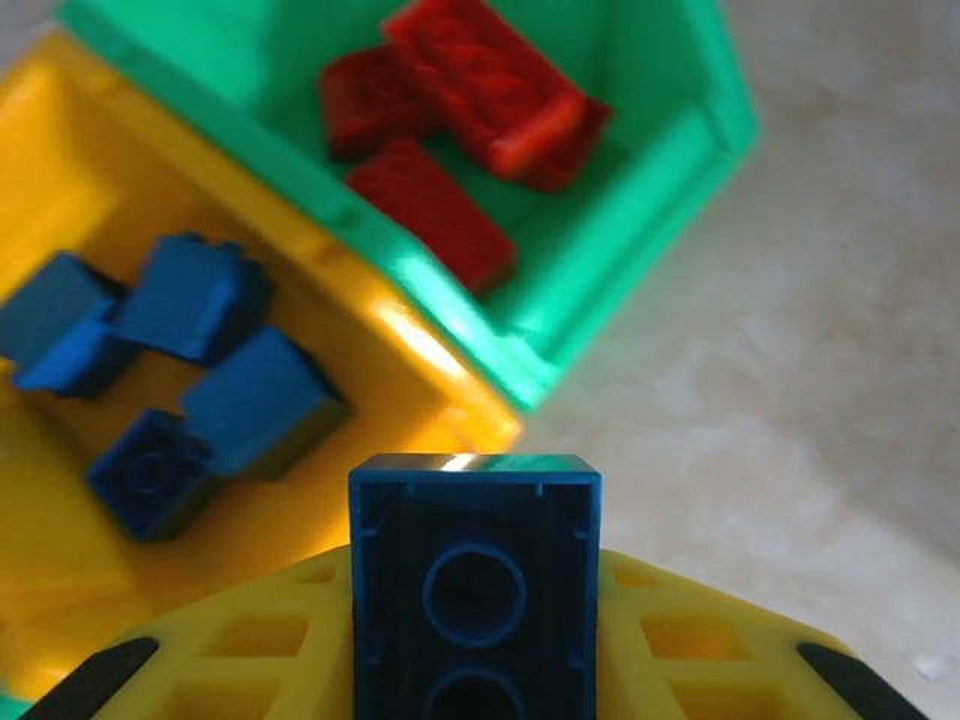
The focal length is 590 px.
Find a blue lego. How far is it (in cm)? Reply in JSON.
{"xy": [474, 548], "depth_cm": 7.1}
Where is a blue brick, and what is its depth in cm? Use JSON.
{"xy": [264, 405], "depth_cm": 18.2}
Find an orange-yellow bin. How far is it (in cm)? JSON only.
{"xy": [105, 173], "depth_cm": 20.6}
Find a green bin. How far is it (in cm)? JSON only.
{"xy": [234, 66], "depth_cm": 22.1}
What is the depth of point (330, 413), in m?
0.20
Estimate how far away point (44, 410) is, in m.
0.22
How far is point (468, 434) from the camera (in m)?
0.17
